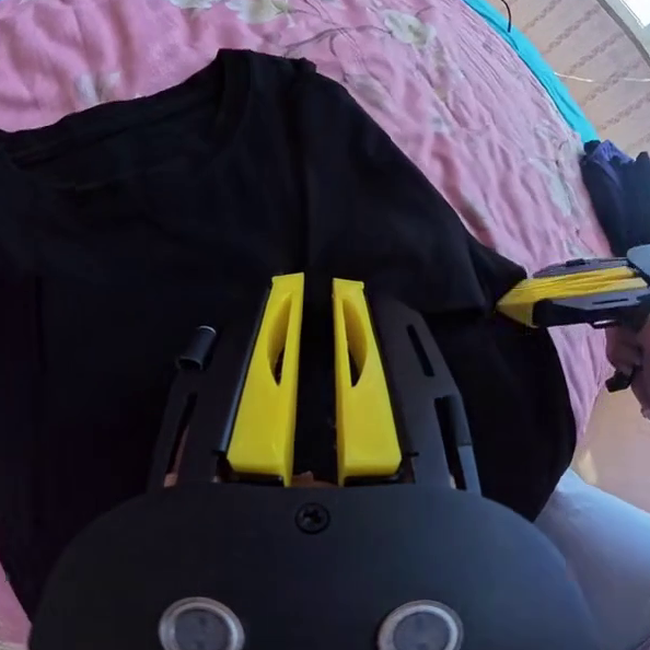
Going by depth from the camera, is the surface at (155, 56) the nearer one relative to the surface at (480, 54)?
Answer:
Yes.
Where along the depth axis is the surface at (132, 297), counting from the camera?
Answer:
5.9 inches.
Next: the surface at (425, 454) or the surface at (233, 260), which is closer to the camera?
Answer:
The surface at (425, 454).
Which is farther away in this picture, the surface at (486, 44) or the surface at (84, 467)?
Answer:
The surface at (486, 44).
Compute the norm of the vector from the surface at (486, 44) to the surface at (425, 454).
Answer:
28.7 inches.
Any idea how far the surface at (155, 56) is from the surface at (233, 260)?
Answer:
7.7 inches.
